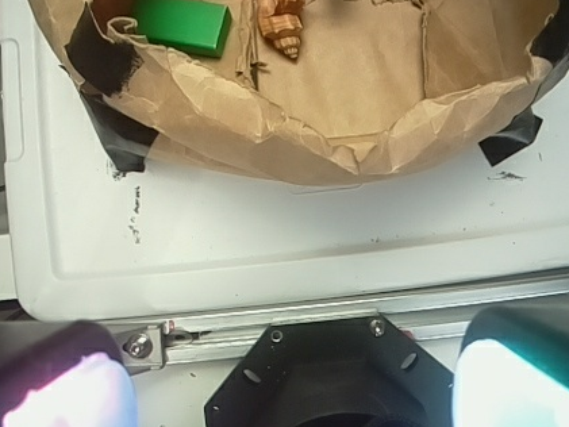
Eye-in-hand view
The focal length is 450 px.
<question>Say the depth of the crumpled brown paper basket seen at (x=273, y=138). Give it in centimeters. Answer in JSON.</question>
<answer>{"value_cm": 15.6}</answer>
<question>How far is the crumpled brown paper basket seen at (x=273, y=138) from the flat green rectangular block seen at (x=181, y=23), in centimeters? Answer in JSON.</question>
<answer>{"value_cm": 15.3}</answer>
<question>Estimate how far from the lens the flat green rectangular block seen at (x=181, y=23) is. Give it in centimeters. Answer in JSON.</question>
<answer>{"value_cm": 26.5}</answer>
<question>Find the depth of the point at (x=530, y=19). Give it in centimeters. Answer in JSON.</question>
<answer>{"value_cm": 26.1}</answer>
<question>how far away is the point at (x=127, y=212) from the camera in this shot
Give it in centimeters. Answer in JSON.</question>
<answer>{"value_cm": 28.3}</answer>
